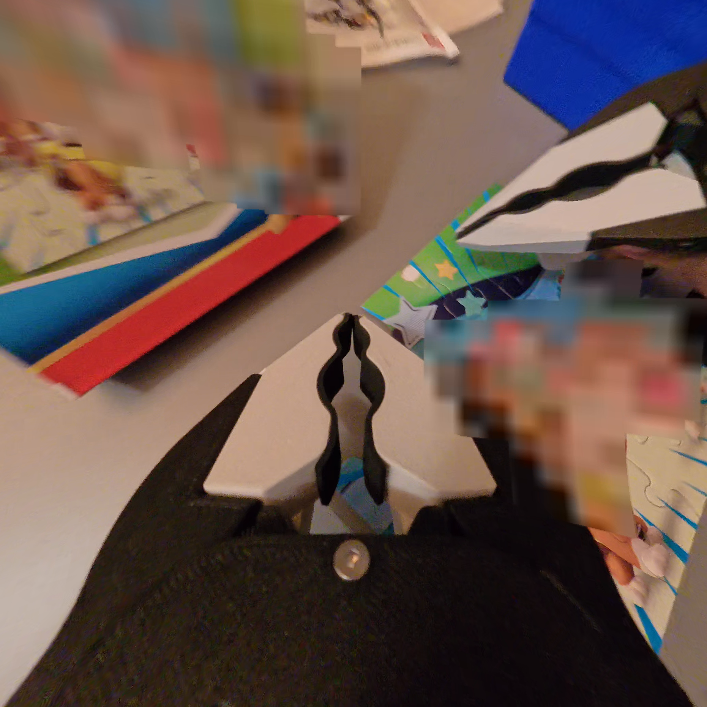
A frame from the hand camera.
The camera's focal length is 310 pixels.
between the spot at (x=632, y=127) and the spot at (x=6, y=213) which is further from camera the spot at (x=632, y=127)
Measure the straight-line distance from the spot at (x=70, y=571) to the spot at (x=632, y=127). about 32.8 cm
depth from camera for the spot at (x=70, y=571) about 13.4 cm
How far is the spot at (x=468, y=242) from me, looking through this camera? about 17.9 cm
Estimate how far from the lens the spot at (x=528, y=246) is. about 16.4 cm
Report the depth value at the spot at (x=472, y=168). about 26.0 cm
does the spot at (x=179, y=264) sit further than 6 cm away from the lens yes
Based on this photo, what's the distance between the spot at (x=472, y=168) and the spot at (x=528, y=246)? about 14.0 cm
